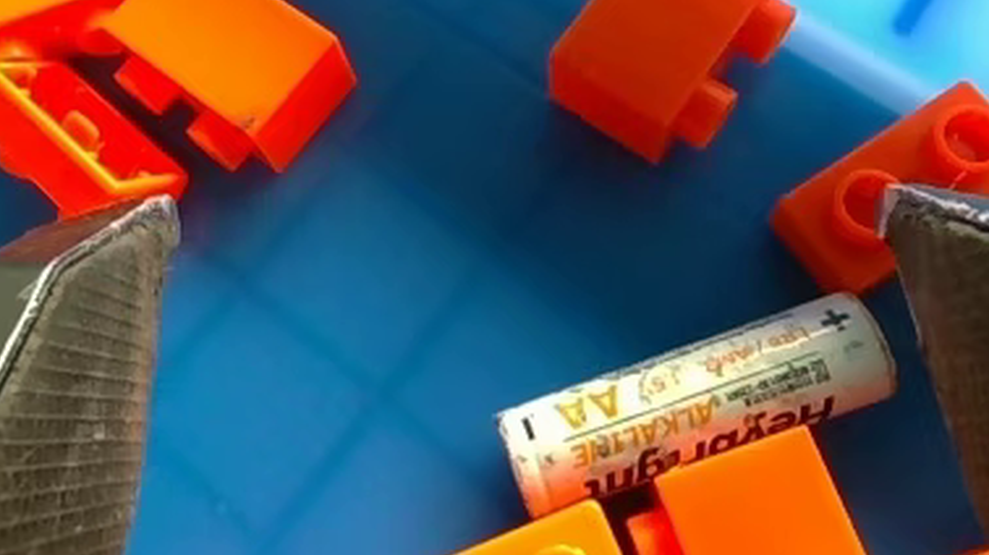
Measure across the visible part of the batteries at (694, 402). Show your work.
Real size: about 4.8 cm
Opposite edges: (513, 465), (881, 339)
Size in pixels = sqrt((881 - 513)^2 + (465 - 339)^2) = 389 px
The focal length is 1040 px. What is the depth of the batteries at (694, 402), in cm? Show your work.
Distance = focal length * real size / size in pixels = 1040 * 4.8 / 389 = 12.8 cm
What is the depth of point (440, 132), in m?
0.154
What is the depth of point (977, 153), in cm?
13.6
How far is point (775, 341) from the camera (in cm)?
12.9
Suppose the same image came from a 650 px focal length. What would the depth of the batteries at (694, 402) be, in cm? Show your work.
Distance = focal length * real size / size in pixels = 650 * 4.8 / 389 = 8.0 cm
